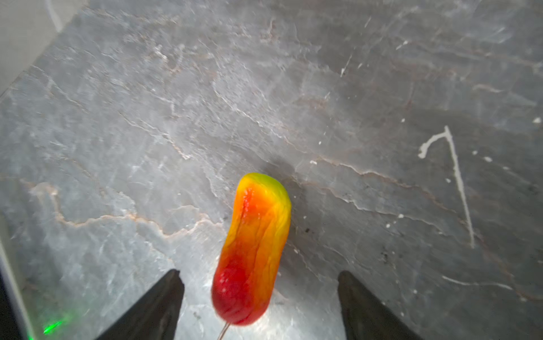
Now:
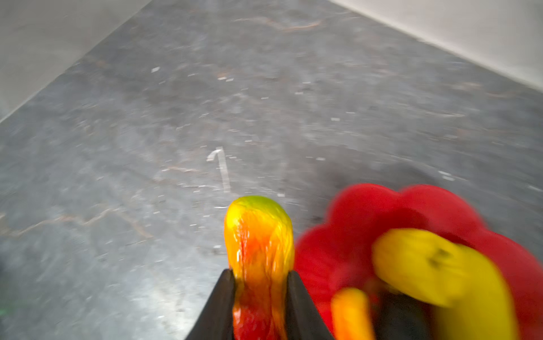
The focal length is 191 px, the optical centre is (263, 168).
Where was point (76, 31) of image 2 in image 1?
out of view
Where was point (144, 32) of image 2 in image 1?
out of view
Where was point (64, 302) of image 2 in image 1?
out of view
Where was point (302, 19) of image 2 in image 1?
out of view
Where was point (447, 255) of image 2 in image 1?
out of view
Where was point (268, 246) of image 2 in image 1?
moved
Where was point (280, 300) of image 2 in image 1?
moved
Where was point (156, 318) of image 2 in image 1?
out of view
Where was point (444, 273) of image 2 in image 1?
out of view
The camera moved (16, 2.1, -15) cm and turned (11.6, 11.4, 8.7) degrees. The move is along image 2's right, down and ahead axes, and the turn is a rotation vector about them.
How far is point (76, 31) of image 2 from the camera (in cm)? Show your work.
Match in image 1: out of view, so can't triangulate
Depth ≈ 40.9 cm
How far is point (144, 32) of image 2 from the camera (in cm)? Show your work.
Match in image 1: out of view, so can't triangulate
Depth ≈ 38.6 cm
